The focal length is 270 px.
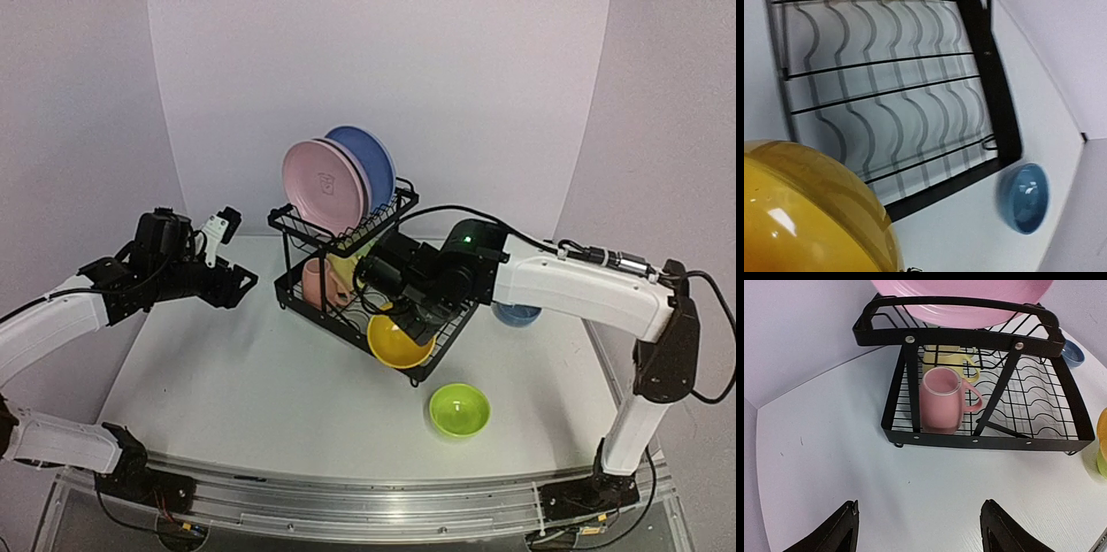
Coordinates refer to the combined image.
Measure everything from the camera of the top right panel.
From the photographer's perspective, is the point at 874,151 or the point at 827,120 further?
the point at 874,151

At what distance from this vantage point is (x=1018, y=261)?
0.458m

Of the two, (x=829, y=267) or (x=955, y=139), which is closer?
(x=829, y=267)

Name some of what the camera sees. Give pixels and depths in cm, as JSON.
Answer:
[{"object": "blue bowl", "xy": [1023, 198], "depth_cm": 45.2}, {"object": "yellow bowl", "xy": [778, 225], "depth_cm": 12.8}]

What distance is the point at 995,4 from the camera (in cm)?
49.1

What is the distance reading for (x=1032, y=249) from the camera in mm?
485

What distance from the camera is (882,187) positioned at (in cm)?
30.5

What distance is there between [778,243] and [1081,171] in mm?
690

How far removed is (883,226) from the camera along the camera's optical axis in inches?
3.41

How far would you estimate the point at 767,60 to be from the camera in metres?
0.254

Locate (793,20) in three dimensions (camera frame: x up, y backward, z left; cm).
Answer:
(13.0, -26.2, 14.3)

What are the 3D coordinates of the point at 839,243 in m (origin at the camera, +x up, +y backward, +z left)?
(-0.056, -0.130, 0.044)

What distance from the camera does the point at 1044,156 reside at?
52.5cm

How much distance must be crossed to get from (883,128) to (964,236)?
0.202 m

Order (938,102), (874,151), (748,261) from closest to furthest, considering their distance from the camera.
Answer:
(748,261), (874,151), (938,102)

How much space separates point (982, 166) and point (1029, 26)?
356 millimetres

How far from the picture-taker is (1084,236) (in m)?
0.509

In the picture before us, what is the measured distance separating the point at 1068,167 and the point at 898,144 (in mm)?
462
